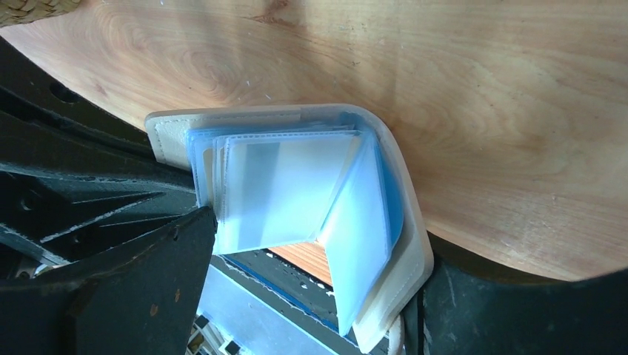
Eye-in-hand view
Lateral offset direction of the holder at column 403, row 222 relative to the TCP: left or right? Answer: right
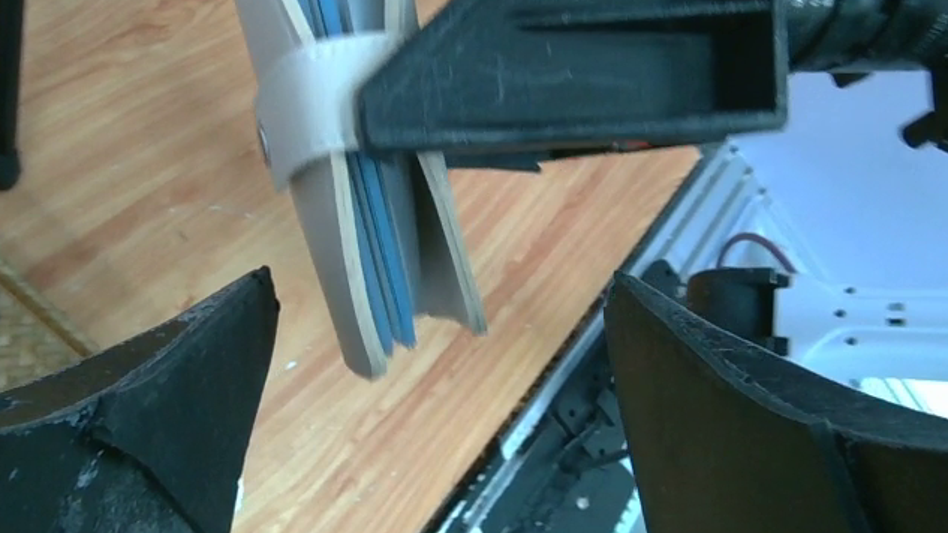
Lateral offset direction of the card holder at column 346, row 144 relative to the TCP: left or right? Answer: left
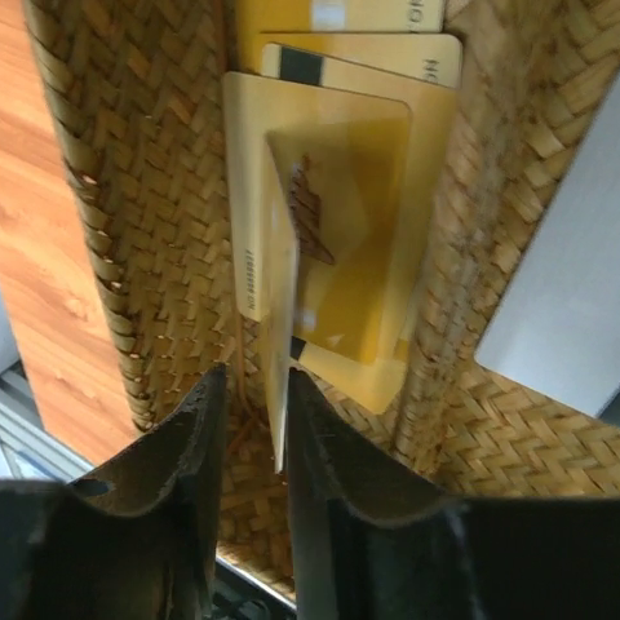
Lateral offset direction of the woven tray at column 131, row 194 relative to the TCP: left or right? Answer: left
